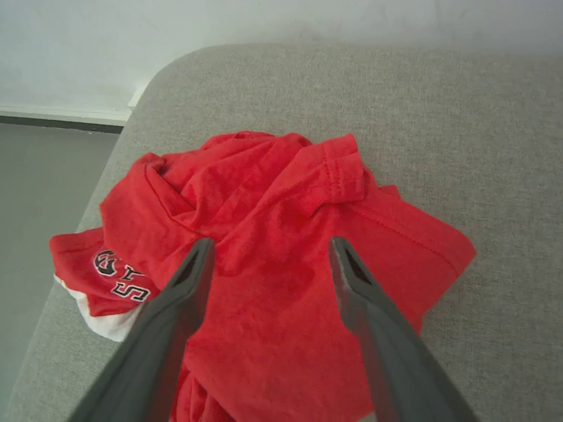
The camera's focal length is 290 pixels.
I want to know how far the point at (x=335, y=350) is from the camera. 0.124 m.
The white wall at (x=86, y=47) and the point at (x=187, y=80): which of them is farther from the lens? The white wall at (x=86, y=47).
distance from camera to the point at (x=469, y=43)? 0.332 m.
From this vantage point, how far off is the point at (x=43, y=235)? 0.738 m.
